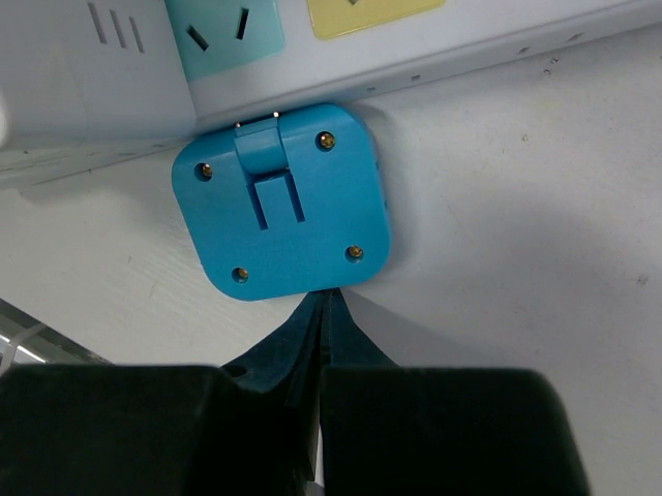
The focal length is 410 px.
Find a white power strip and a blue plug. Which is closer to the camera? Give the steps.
White power strip: pixel (127, 102), depth ~ 9.1 cm
Blue plug: pixel (279, 193), depth ~ 12.6 cm
Compare the depths: 9.1 < 12.6
Answer: white power strip
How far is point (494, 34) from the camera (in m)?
0.105
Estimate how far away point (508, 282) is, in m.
0.139
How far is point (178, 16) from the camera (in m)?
0.110
